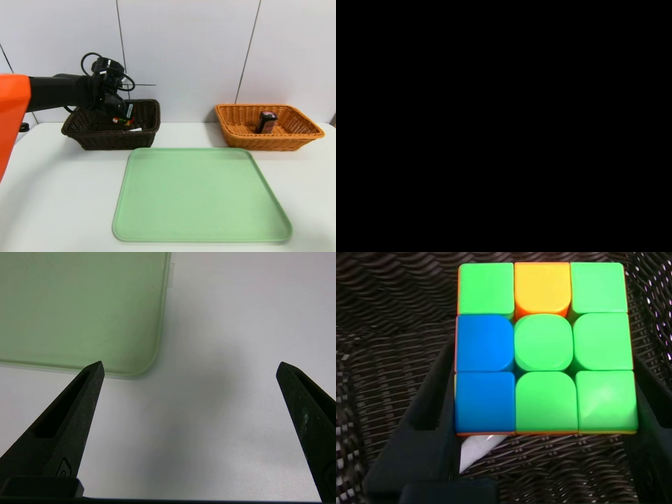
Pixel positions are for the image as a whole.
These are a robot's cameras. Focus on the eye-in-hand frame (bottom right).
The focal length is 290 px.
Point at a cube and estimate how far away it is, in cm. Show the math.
Pixel: (544, 347)
Opposite edges: (514, 342), (573, 342)
Size in the image = 573 − 514 = 59 px
Physical size ≈ 2.0 cm
Distance from the camera = focal length × physical size / size in the image = 290 × 2.0 / 59 = 9.8 cm
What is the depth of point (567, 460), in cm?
20.4
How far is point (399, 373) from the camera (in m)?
0.23
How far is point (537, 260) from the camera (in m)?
0.20
